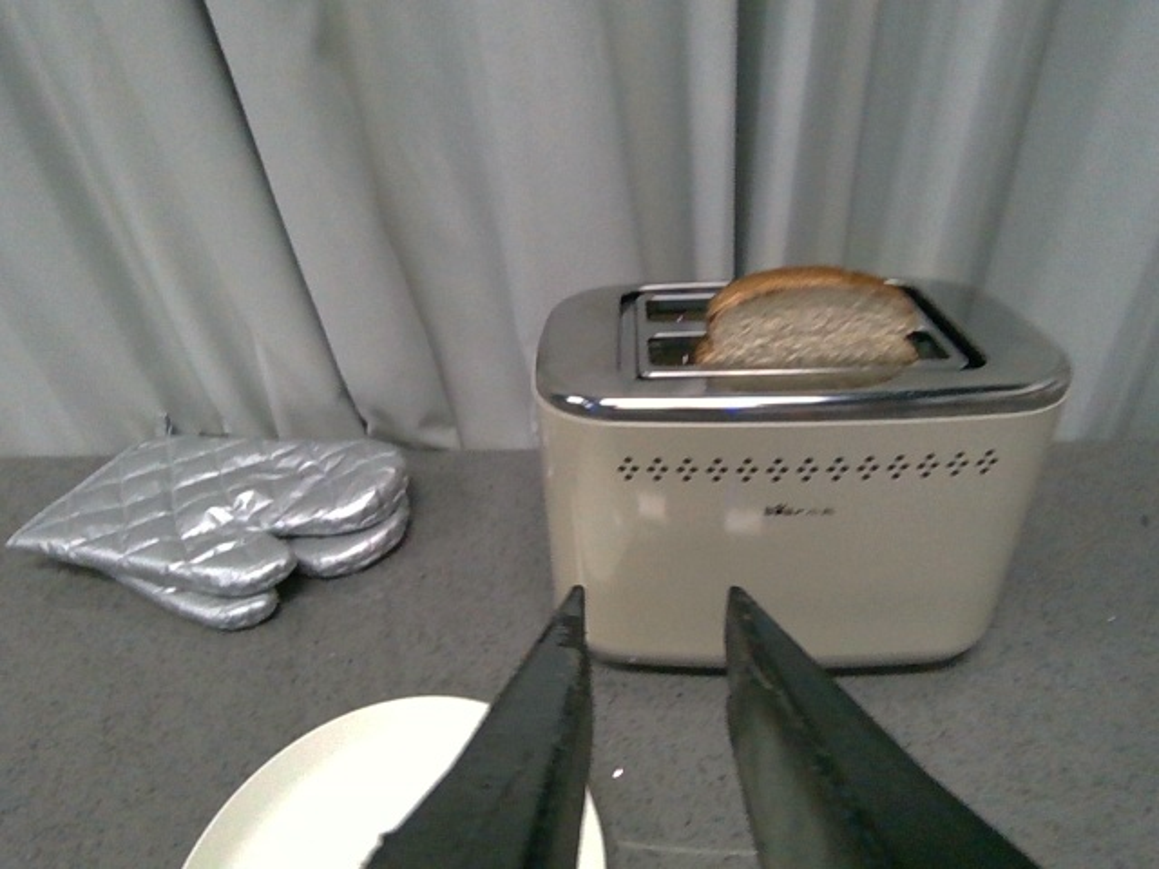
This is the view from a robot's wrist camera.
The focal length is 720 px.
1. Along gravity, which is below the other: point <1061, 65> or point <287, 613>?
Point <287, 613> is lower.
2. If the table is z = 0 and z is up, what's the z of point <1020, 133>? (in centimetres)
Its height is 23.1cm.
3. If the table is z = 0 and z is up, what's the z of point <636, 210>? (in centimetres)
It's 19.6cm up.
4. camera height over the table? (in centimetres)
It's 33.0cm up.
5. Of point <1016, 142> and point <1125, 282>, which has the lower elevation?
Point <1125, 282> is lower.
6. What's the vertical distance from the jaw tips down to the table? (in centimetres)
I'd estimate 25.8cm.
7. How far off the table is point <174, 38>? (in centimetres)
It's 32.3cm up.
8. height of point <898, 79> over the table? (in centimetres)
Its height is 27.2cm.
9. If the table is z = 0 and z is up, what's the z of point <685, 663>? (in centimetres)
Its height is 1.6cm.
